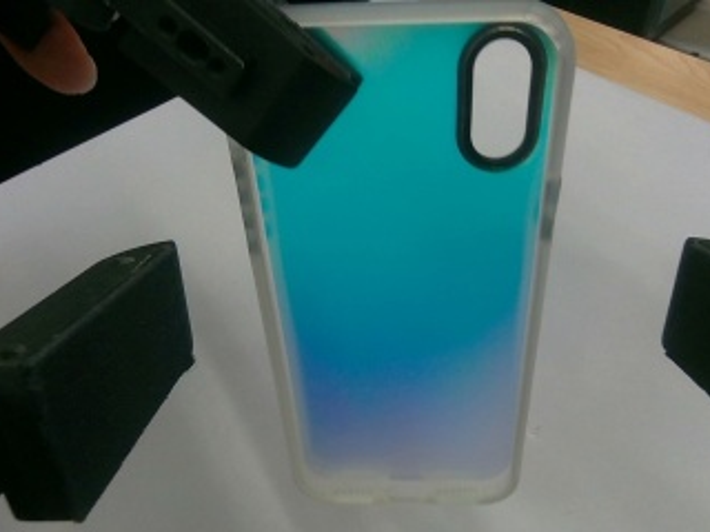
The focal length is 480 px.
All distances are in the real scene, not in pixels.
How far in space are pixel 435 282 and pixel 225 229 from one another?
0.757ft

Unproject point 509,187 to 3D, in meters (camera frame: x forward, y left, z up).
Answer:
(0.116, -0.038, 0.019)

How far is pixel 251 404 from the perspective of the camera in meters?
0.251

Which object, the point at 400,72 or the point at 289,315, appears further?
the point at 289,315

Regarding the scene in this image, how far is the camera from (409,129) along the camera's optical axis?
0.366 ft

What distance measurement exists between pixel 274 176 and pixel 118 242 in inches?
10.27

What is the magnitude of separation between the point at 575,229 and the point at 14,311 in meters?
0.351

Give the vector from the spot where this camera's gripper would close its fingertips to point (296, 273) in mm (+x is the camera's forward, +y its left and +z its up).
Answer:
(21, 33, 4)

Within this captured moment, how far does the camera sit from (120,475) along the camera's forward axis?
0.789ft

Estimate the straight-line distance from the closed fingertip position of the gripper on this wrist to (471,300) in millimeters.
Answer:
26

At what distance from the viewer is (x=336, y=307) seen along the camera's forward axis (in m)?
0.137

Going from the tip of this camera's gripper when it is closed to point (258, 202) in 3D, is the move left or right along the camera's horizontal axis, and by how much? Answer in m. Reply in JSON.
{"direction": "left", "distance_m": 0.042}

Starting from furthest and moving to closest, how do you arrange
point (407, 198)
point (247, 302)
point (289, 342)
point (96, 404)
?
point (247, 302)
point (289, 342)
point (407, 198)
point (96, 404)

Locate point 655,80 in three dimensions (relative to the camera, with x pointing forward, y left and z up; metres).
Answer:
(0.379, -0.249, 0.154)

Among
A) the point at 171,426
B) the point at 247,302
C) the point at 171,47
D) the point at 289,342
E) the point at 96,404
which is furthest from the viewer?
the point at 247,302

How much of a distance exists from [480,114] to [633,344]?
0.670 ft

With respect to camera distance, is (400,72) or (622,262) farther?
(622,262)

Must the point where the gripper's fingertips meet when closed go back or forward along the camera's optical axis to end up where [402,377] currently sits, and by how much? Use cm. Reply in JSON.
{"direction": "forward", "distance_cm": 3.6}

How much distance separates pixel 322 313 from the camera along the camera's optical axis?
0.139 m

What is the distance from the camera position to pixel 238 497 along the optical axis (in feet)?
0.734

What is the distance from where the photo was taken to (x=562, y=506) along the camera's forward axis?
7.66 inches

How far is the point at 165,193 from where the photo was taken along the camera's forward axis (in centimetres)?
36.5

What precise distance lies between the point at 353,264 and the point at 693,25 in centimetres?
193.6

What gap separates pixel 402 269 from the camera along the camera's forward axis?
13.0 centimetres

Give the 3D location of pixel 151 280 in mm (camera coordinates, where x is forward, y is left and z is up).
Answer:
(80, 33, -2)

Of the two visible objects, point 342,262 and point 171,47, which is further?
point 342,262

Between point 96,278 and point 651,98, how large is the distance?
0.388m
